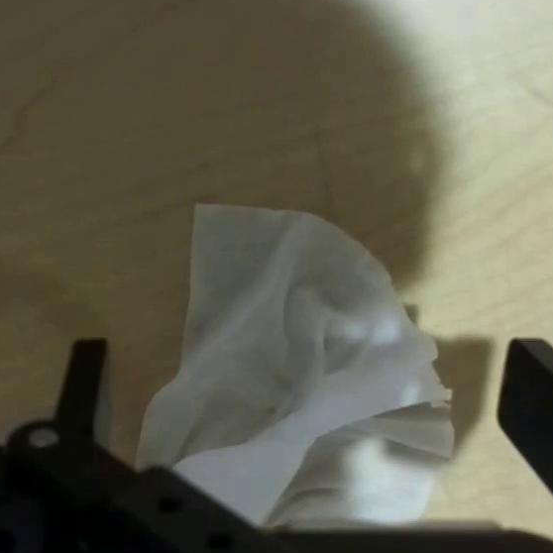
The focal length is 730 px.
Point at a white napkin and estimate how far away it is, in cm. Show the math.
Pixel: (296, 418)
Endpoints: (184, 345), (447, 410)
Span in the image = √((447 − 184)² + (410 − 345)²) = 271 px
True span ≈ 8.6 cm
Distance = focal length × true span / span in the image = 730 × 8.6 / 271 = 23.2 cm
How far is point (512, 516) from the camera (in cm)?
25.6
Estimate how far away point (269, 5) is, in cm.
20.9
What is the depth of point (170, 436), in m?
0.238
